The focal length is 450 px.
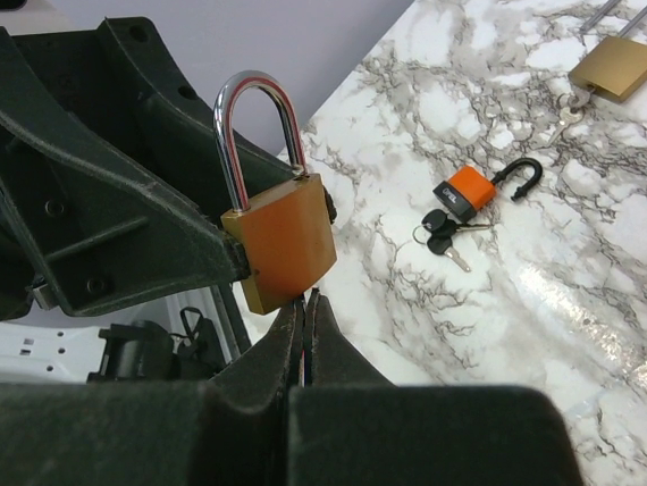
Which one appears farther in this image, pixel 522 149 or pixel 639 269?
pixel 522 149

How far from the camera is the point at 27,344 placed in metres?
0.415

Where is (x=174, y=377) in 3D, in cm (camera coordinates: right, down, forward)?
(-16.6, 14.9, 49.3)

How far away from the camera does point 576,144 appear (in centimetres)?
38.0

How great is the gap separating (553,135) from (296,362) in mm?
392

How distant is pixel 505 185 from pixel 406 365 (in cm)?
18.7

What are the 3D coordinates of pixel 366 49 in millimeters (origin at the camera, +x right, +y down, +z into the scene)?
(65, -294, 676)

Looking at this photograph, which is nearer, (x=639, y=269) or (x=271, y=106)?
(x=639, y=269)

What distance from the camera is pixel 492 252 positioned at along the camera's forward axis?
38.9cm

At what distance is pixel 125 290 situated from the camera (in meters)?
0.156

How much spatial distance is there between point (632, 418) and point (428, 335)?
0.522ft

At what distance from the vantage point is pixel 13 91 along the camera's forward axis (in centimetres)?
13.9

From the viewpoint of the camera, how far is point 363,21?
0.650 m

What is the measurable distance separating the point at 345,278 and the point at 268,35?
1.184 feet

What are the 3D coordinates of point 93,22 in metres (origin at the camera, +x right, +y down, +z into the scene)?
(-0.274, -0.263, 0.529)

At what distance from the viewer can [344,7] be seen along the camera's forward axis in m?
0.629

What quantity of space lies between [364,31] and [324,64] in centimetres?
7.7

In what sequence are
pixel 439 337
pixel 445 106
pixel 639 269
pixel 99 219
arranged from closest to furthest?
pixel 99 219
pixel 639 269
pixel 439 337
pixel 445 106

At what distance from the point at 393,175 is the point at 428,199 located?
0.064m

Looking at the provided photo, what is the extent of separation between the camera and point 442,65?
532 millimetres

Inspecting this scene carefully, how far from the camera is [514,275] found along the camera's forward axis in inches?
14.49

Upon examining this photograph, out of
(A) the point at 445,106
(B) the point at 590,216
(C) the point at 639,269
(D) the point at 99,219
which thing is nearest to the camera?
(D) the point at 99,219
